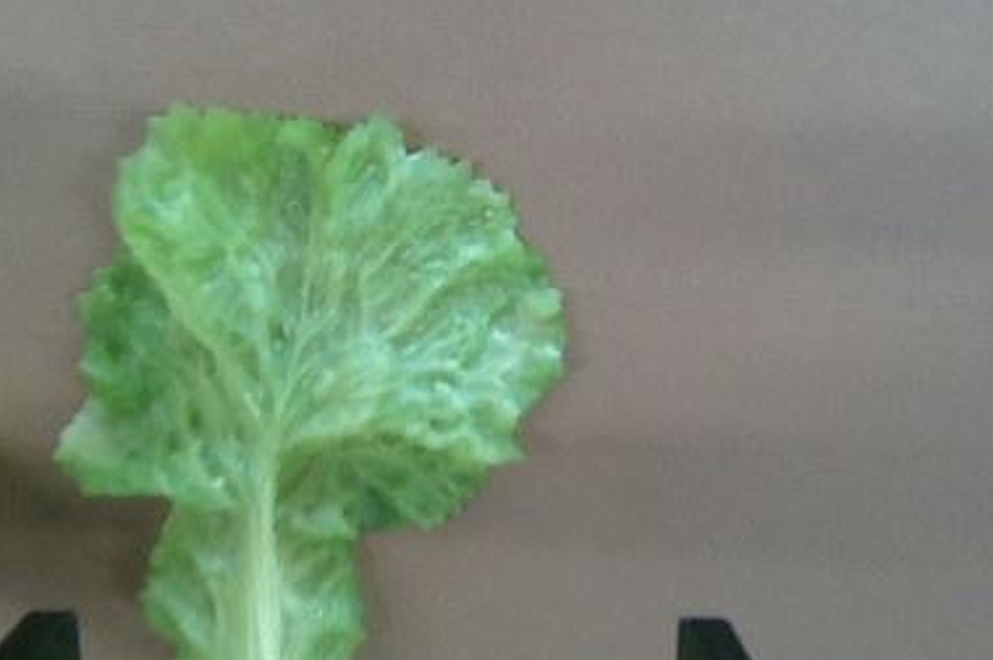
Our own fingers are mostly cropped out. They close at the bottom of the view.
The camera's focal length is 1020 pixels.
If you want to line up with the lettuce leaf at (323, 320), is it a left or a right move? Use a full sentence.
With the gripper as reference, the lettuce leaf at (323, 320) sits to the left.
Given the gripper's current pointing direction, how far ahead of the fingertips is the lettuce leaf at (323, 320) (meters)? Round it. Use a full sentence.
In the pointing direction, the distance still to close between the jaws and the lettuce leaf at (323, 320) is 0.08m.
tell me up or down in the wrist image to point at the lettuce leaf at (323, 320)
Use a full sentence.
In the camera picture, the vertical way to aim at the lettuce leaf at (323, 320) is up.
